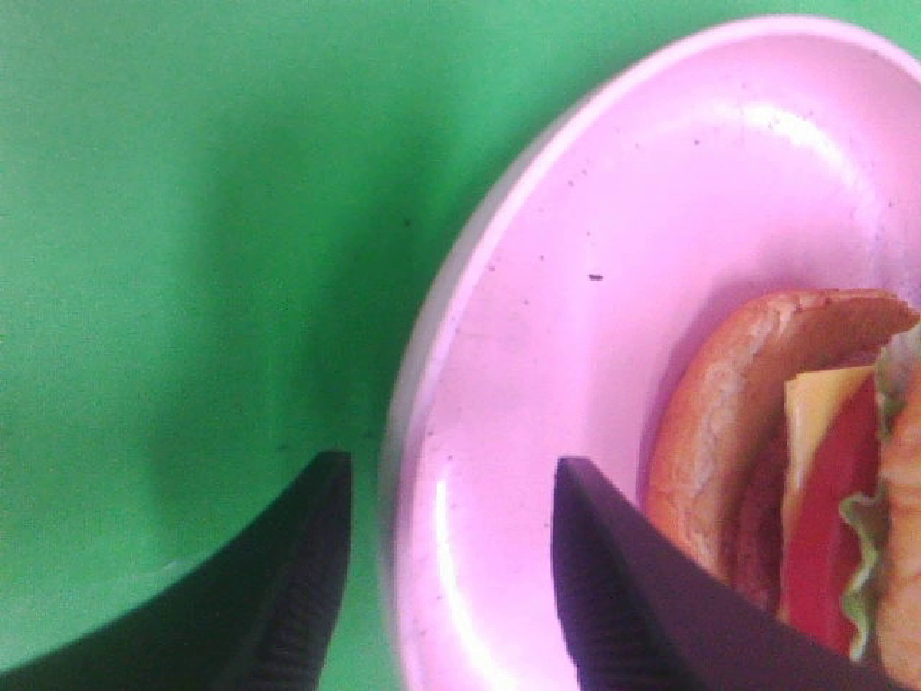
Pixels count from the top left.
- Estimate the sideways and vertical offset of the plate at (576, 359) from the gripper's line of sight.
- 1.0 inches right; 0.3 inches up
- How far is the plate at (576, 359) in front of your fingers, counting only the gripper's forward direction?
- 1.7 inches
